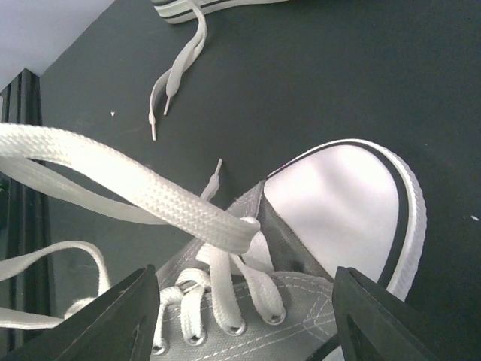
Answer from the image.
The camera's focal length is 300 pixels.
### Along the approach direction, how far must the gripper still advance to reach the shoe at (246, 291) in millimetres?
Approx. 11 mm.

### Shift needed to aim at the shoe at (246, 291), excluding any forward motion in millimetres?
Jog 0 mm to the right and 15 mm down.

